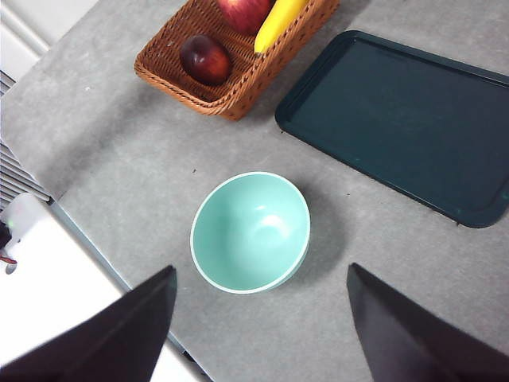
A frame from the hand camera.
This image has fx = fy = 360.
> Distance, please: fingertips to the teal bowl at (250, 231). Round it.
27 centimetres
